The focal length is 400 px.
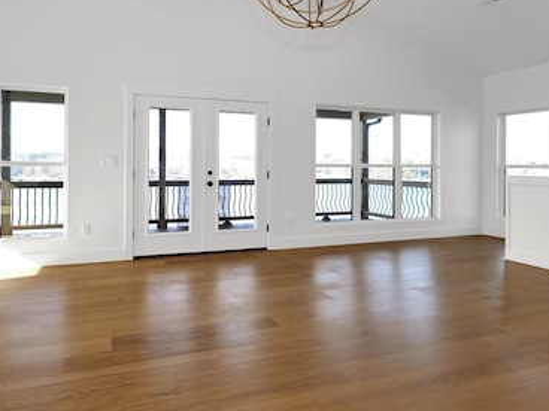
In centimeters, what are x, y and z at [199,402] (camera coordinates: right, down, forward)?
(-38, 95, 199)

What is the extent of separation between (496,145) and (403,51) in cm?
231

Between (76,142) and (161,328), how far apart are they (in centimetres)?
265

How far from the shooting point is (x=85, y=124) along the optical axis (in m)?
4.32

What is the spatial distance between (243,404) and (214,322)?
1.02 m

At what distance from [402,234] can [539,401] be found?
445cm

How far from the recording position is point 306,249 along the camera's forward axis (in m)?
5.74

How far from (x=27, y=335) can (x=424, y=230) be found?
590 cm

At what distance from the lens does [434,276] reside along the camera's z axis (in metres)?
4.59

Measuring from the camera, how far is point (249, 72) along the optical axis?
5264mm

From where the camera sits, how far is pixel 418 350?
2.75 m

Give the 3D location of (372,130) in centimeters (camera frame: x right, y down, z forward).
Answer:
(149, -123, 651)

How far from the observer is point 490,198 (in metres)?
7.38

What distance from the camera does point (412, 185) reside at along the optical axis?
22.8ft

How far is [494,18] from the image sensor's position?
18.9ft

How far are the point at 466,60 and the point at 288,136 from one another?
141 inches

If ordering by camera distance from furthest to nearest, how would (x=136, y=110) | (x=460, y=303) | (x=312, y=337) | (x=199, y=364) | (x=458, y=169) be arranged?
1. (x=458, y=169)
2. (x=136, y=110)
3. (x=460, y=303)
4. (x=312, y=337)
5. (x=199, y=364)

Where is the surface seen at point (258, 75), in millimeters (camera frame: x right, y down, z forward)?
(-242, -1807, 5330)

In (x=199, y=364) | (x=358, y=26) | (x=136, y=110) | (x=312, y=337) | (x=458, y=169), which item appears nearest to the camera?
(x=199, y=364)

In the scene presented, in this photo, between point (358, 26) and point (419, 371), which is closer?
point (419, 371)

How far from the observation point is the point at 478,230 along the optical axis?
24.6ft

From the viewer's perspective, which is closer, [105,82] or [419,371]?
[419,371]

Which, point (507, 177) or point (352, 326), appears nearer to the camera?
point (352, 326)
